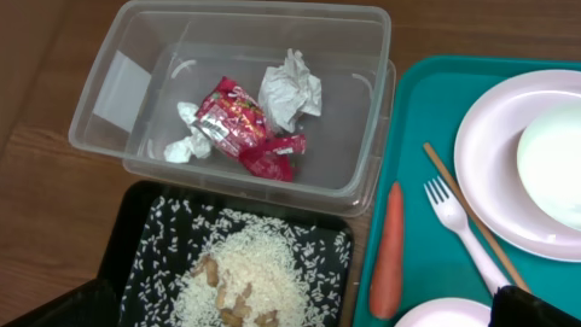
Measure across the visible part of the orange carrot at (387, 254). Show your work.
Actual span ≈ 12.1 cm
Edges: (384, 319), (390, 191)
Apparent span = √((390 - 384)² + (319 - 191)²) = 128 px
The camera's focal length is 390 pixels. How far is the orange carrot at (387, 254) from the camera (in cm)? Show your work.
Distance from the camera = focal length · actual span / apparent span = 390 · 12.1 / 128 = 36.9 cm
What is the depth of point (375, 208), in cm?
39.6
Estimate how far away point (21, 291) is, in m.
0.487
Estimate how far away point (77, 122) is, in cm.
40.5
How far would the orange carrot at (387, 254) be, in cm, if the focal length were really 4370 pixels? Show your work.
Distance from the camera = focal length · actual span / apparent span = 4370 · 12.1 / 128 = 413.1 cm
